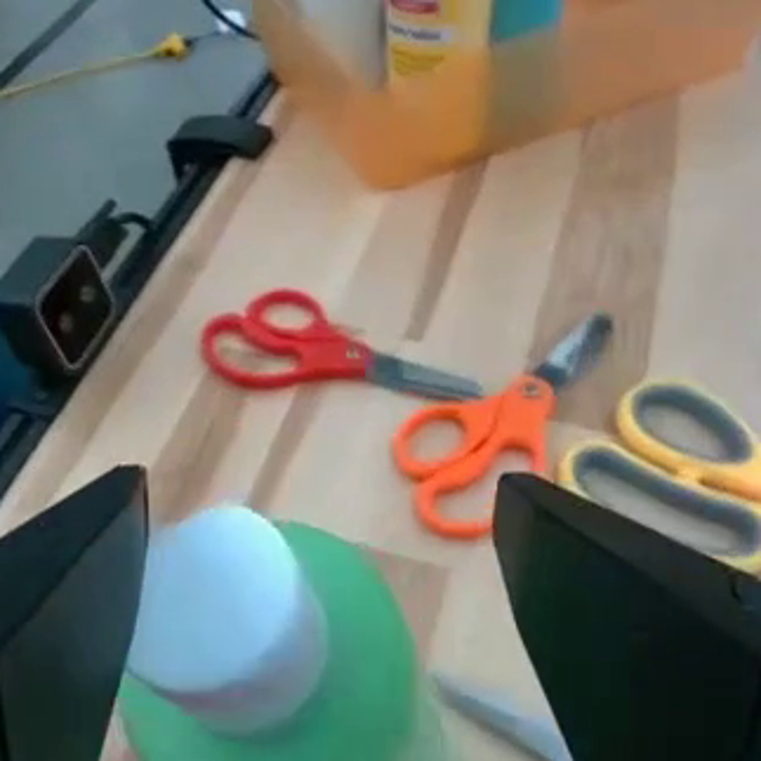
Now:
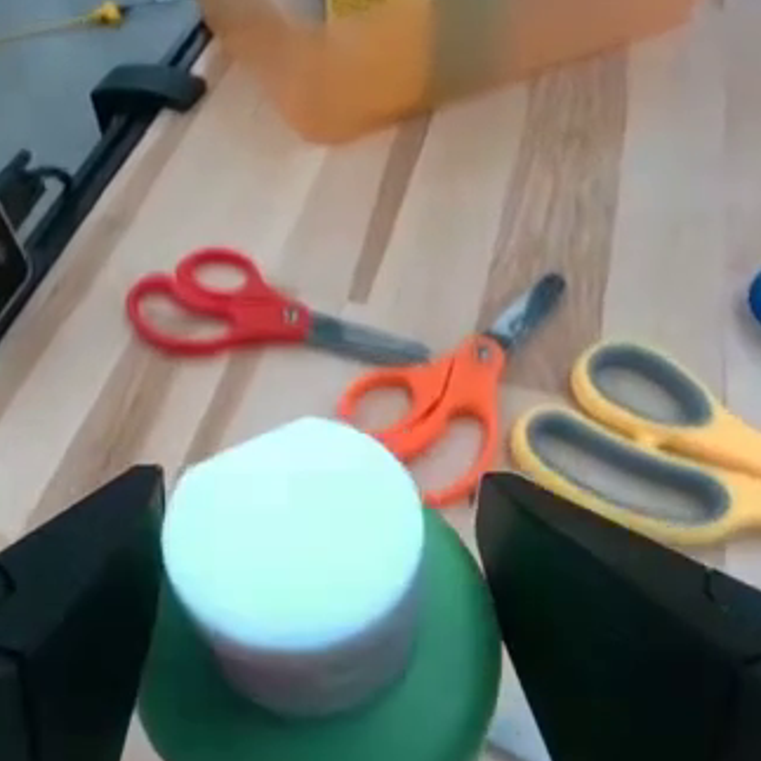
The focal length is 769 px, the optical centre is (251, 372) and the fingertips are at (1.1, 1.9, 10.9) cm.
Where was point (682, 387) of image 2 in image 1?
[723, 425]
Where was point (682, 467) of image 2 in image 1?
[721, 501]
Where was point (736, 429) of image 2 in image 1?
out of view
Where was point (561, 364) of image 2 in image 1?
[608, 401]
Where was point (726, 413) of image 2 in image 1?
out of view
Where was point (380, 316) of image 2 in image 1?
[436, 355]
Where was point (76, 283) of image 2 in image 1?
[155, 320]
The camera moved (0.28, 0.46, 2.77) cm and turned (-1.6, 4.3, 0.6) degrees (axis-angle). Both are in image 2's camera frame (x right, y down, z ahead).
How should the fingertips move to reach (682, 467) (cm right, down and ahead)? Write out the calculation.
Same point in image 1: (721, 501)
Lens distortion: small
Without the rotation = (721, 501) rotated by (1.6, -4.3, -0.6) degrees = (645, 470)
Disparity in x = 645 - 682 = -37 px
Pixels from centre = 645 - 251 = 394 px
Depth = (focal length * move right - pixels from centre * move ahead) / disparity = (769 * 0.28 - 394 * 2.77) / (-37) = (215.32 - 1091.38) / (-37) = -876.06 / (-37) = 23.7 cm
Right of the camera = (x - centre x) * depth / focal length = (682 - 251) * 23.7 / 769 = 13.3 cm
Down from the camera = (y - centre y) * depth / focal length = (467 - 372) * 23.7 / 769 = 2.9 cm
Offset = (right, down, depth) - fingertips = (13.3, 2.9, 23.7) - (1.1, 1.9, 10.9) = (12.2, 1.0, 12.8) cm
Between the fingers? no
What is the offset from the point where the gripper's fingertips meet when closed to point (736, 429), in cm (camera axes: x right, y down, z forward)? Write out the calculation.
Same point in image 1: out of view, so can't triangulate
Estimated depth: about 24.7 cm
Right of the camera = (x - centre x) * depth / focal length = (736 - 251) * 24.7 / 769 = 15.6 cm
Down from the camera = (y - centre y) * depth / focal length = (429 - 372) * 24.7 / 769 = 1.8 cm
Offset = (right, down, depth) - fingertips = (15.6, 1.8, 24.7) - (1.1, 1.9, 10.9) = (14.5, -0.1, 13.8) cm
Between the fingers? no
